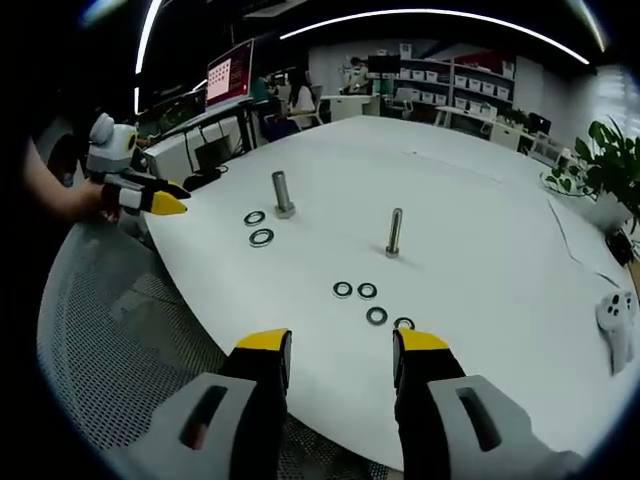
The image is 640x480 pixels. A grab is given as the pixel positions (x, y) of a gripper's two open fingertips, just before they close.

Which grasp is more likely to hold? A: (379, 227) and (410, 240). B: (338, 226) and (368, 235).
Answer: A

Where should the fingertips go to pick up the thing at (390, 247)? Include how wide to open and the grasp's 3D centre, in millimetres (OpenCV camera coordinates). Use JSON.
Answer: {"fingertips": [[379, 229], [410, 237]], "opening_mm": 36, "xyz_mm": [66, -6, 220]}

